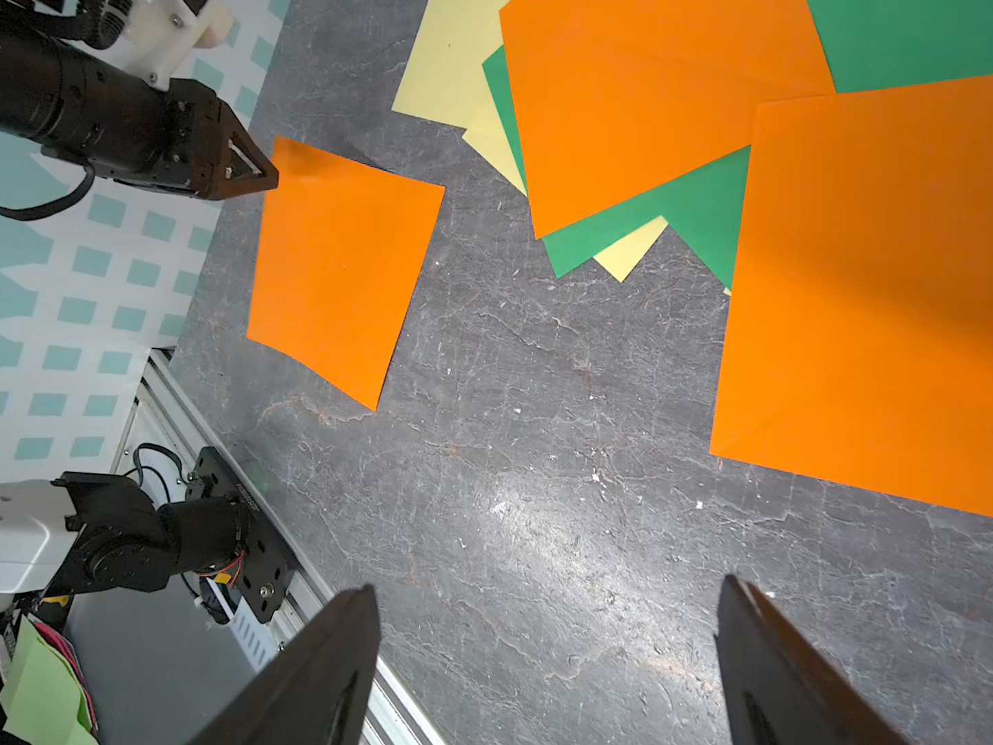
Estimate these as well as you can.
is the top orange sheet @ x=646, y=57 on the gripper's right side Yes
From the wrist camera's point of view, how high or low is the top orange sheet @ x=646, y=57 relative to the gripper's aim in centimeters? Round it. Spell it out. Twelve centimetres up
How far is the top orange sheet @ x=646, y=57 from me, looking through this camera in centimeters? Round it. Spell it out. Thirty-one centimetres
